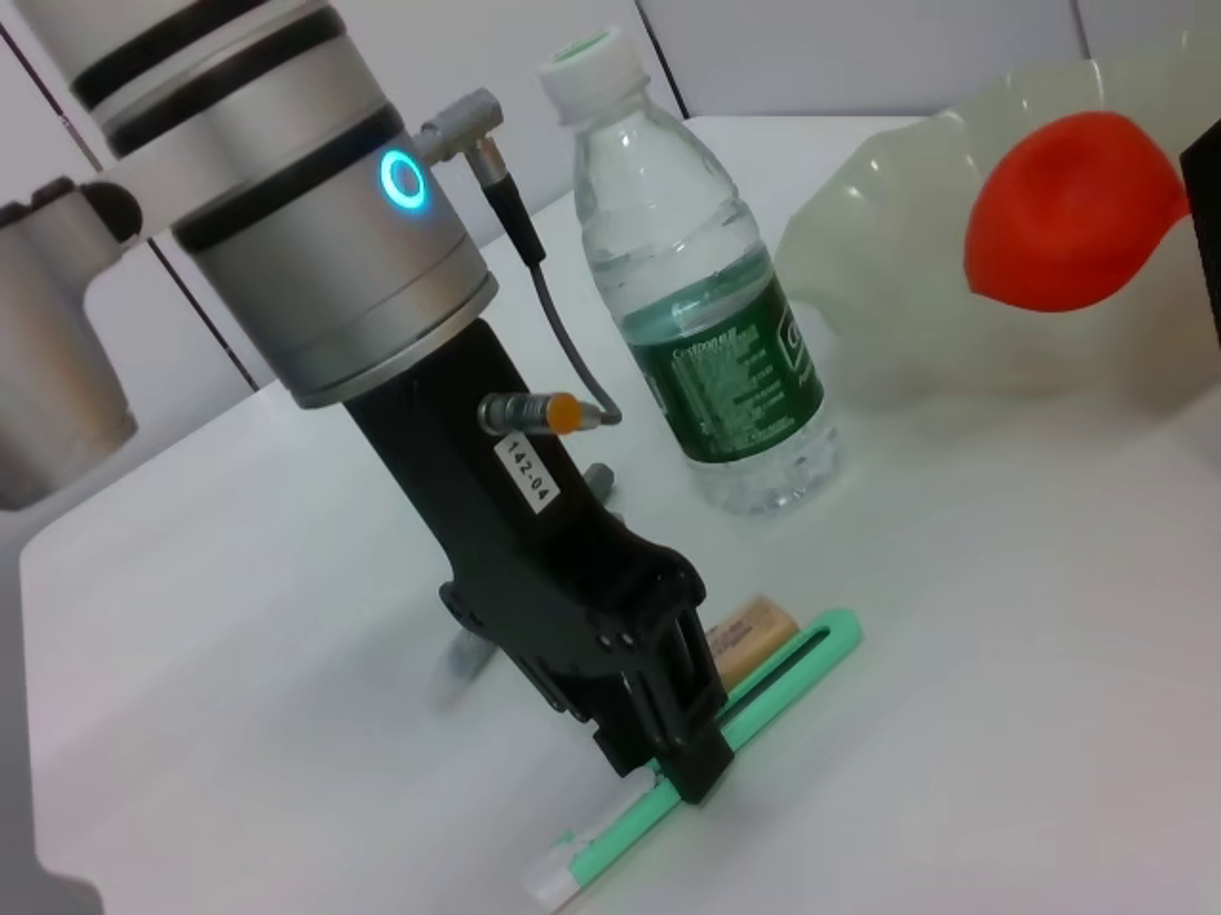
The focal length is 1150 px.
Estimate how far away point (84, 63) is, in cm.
22.7
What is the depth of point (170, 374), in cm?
83.0
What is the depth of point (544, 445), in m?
0.279
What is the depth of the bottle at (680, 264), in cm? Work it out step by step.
True span: about 17.9 cm
Edge pixels: (572, 47), (798, 499)
Span in the image = sqrt((798 - 572)^2 + (499 - 47)^2) = 505 px
Depth = focal length * true span / span in the image = 1150 * 17.9 / 505 = 40.8 cm
